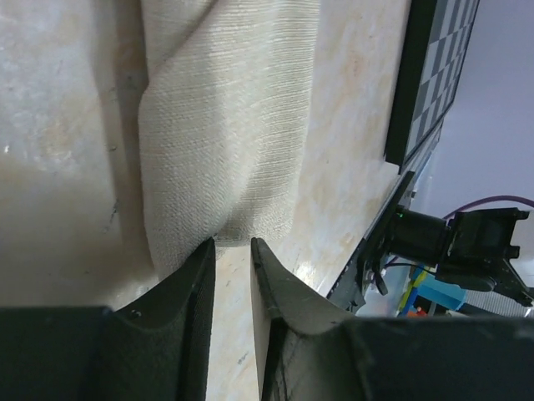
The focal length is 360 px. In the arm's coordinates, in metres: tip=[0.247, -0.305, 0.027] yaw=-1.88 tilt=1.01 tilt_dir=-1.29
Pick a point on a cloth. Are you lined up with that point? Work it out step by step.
Cloth: pixel (224, 104)
Going straight down, the gripper lands at: (232, 247)
Gap right in the picture ≈ -0.009 m
Gap up in the picture ≈ 0.059 m
Picture right, in the arm's axes = (cos(yaw), sin(yaw)) = (cos(-1.88), sin(-1.88)) = (-0.304, -0.953)
Picture up, in the arm's axes = (-sin(yaw), cos(yaw)) = (0.953, -0.304)
Move = gap right * picture right + gap up * picture up = -0.009 * (-0.304, -0.953) + 0.059 * (0.953, -0.304) = (0.059, -0.009) m
Target = tip + move = (0.247, -0.305) + (0.059, -0.009) = (0.306, -0.314) m
Length of the move = sqrt(0.059^2 + (-0.009)^2) = 0.060 m
Lined up (within 0.02 m)? 0.060 >= 0.02, so no
